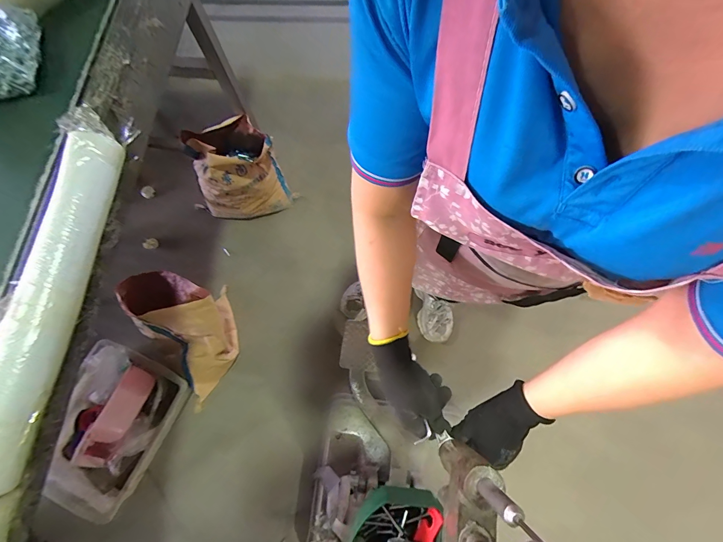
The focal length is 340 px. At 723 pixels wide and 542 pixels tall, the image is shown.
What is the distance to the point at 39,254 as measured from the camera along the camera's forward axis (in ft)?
1.431

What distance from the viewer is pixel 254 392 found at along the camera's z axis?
4.179 ft

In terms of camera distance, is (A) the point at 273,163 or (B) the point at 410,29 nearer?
(B) the point at 410,29

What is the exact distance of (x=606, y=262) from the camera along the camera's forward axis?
8.82 inches

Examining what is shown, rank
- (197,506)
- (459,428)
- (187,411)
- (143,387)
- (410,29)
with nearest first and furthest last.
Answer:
(410,29) < (459,428) < (197,506) < (143,387) < (187,411)

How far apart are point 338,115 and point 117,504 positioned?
202.9 cm

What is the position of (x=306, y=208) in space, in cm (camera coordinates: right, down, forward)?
(-26.2, -29.8, 160.6)

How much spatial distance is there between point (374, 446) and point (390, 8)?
1.140m

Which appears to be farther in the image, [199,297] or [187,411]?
[187,411]

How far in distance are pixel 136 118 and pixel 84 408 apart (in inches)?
43.41

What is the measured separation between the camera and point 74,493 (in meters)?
1.097

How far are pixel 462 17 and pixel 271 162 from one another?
3.629 ft

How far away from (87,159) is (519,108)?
580 mm

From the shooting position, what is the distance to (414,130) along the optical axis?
27.8 centimetres

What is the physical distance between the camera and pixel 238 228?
146.7 cm

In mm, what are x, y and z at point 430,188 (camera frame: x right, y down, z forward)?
(59, -71, 290)

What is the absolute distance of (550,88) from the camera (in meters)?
0.184

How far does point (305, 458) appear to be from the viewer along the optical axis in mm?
1181

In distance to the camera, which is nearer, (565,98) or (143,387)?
(565,98)

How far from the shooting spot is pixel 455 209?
0.958 feet

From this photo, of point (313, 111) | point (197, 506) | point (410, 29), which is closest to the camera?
point (410, 29)

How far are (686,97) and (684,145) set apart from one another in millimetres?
36

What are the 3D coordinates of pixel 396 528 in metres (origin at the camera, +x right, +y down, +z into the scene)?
(0.042, 0.306, 0.399)
